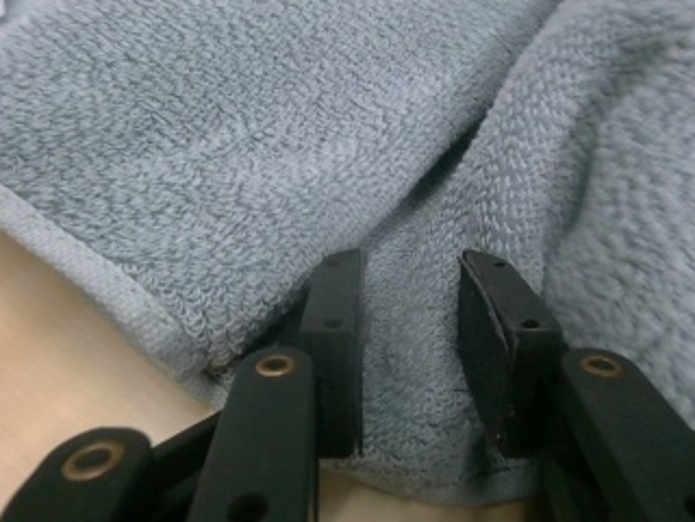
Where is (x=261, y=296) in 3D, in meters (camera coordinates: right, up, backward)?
(-0.016, -0.007, -0.092)

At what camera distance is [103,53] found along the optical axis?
0.099 metres

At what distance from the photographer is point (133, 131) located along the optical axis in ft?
0.318

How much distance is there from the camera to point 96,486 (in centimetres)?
5.1

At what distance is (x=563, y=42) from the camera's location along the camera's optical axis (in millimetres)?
105

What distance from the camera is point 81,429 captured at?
0.103 m

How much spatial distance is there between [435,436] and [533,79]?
8.1cm

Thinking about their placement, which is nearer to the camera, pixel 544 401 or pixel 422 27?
pixel 544 401

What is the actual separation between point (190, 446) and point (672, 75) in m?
0.117

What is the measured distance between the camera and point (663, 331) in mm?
84

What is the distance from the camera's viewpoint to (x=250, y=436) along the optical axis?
0.056 meters

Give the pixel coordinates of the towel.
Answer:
[233, 140]

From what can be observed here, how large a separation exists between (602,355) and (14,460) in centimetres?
11.2

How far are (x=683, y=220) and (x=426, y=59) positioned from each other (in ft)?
0.263

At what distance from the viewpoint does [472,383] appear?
0.291 feet

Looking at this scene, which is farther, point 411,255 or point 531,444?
point 411,255

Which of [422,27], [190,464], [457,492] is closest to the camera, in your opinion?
[190,464]

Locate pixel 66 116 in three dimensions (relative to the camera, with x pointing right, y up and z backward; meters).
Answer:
(-0.055, 0.028, -0.094)
